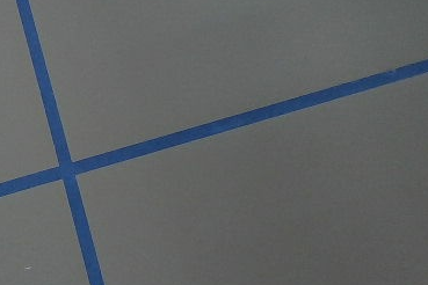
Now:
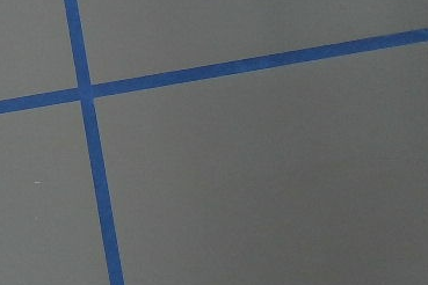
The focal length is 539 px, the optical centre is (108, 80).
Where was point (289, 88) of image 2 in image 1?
[266, 143]
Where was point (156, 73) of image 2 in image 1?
[134, 143]
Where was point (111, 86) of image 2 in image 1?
[92, 161]
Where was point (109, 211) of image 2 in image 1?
out of view
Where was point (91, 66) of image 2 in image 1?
[69, 143]
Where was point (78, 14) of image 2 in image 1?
[52, 93]
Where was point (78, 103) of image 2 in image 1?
[60, 182]
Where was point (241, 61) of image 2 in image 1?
[216, 122]
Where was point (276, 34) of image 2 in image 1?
[246, 91]
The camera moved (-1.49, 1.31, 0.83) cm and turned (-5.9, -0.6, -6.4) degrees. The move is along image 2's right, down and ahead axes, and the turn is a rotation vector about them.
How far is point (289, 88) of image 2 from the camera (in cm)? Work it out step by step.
Same point in image 1: (266, 143)
Lens distortion: small
Without the rotation = (266, 143) rotated by (5.9, 0.6, 6.4) degrees = (266, 105)
Shift in x = 266 − 289 = -23 px
Pixels from centre = 266 − 108 = 158 px
Depth = (focal length × move right − pixels from centre × move ahead) ÷ shift = (539 × (-1.49) − 158 × 0.83) ÷ (-23) = (-803.11 − 131.14) ÷ (-23) = -934.25 ÷ (-23) = 40.6 cm
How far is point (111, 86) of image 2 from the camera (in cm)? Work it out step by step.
Same point in image 1: (92, 161)
Lens distortion: small
Without the rotation = (92, 161) rotated by (5.9, 0.6, 6.4) degrees = (92, 103)
Shift in x = 92 − 111 = -19 px
Pixels from centre = 92 − 108 = -16 px
Depth = (focal length × move right − pixels from centre × move ahead) ÷ shift = (539 × (-1.49) − (-16) × 0.83) ÷ (-19) = (-803.11 − (-13.28)) ÷ (-19) = -789.83 ÷ (-19) = 41.6 cm
